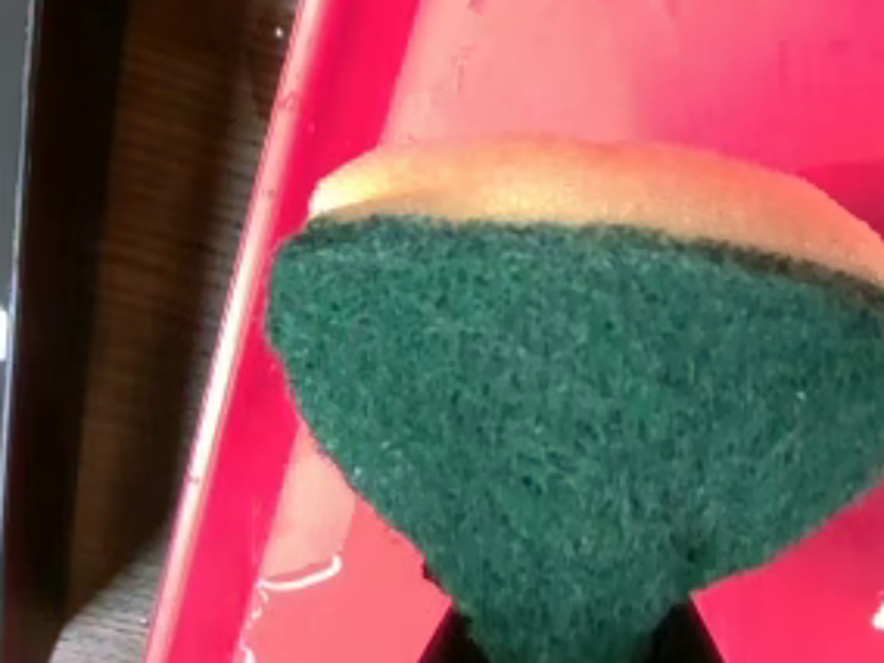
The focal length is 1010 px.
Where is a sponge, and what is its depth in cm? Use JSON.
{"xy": [608, 396], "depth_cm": 7.2}
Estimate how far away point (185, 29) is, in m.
0.152
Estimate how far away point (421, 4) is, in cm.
14.9
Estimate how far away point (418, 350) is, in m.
0.073
